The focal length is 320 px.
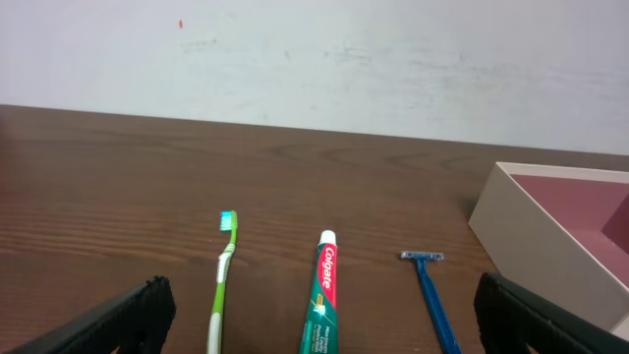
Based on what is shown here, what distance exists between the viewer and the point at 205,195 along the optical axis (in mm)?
407

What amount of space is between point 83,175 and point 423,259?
438 mm

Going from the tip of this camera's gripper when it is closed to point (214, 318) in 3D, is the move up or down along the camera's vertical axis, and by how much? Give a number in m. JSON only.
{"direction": "down", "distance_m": 0.078}

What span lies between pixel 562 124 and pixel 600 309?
534 millimetres

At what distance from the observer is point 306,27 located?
0.518 metres

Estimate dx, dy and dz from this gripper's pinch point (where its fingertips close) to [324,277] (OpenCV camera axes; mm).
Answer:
(8, 57, 193)

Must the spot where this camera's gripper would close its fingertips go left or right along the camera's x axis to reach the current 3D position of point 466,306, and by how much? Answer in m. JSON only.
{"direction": "right", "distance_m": 0.142}

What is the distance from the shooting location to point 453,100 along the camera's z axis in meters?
0.596

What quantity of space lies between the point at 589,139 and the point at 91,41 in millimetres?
950

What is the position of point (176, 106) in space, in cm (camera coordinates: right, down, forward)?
(-25.9, -13.0, 58.4)

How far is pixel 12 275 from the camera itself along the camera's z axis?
0.279 metres

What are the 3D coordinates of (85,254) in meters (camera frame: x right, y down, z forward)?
(-0.225, 0.074, 0.307)

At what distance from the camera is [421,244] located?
0.368 metres

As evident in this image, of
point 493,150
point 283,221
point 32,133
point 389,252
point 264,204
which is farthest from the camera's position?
point 493,150

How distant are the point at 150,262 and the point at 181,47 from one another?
37.7cm

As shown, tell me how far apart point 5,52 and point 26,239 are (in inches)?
16.18

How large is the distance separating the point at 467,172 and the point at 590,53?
1.025 ft

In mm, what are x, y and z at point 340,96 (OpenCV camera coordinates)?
(42, -148, 584)

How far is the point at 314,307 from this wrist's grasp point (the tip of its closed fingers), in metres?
0.186

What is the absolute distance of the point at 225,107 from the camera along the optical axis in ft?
1.928

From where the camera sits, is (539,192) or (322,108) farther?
(322,108)

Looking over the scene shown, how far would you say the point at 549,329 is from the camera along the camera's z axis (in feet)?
0.215

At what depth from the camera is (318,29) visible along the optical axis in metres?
0.520

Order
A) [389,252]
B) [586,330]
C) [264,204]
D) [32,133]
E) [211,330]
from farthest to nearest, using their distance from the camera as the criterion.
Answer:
1. [32,133]
2. [264,204]
3. [389,252]
4. [211,330]
5. [586,330]

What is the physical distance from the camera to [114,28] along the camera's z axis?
1.668 ft

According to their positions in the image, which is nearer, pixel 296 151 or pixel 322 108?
pixel 296 151
